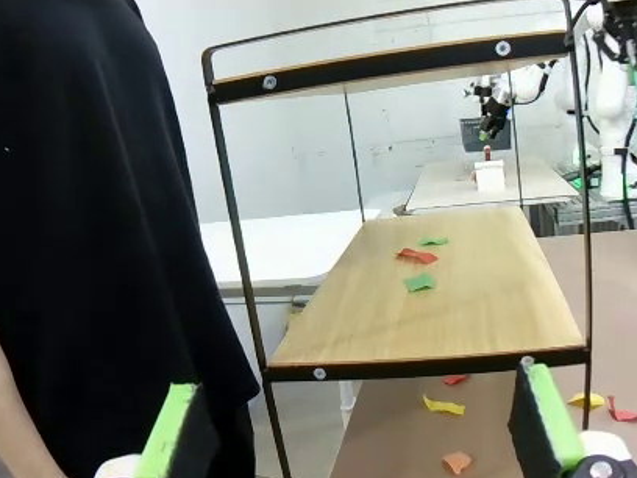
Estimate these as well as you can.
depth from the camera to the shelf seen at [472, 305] It's 38.9 cm away.
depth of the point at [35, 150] It's 39.6 cm away.
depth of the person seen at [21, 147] It's 38.8 cm away.
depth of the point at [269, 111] It's 316.1 cm away.
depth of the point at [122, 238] It's 46.1 cm away.
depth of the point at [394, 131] It's 338.4 cm away.
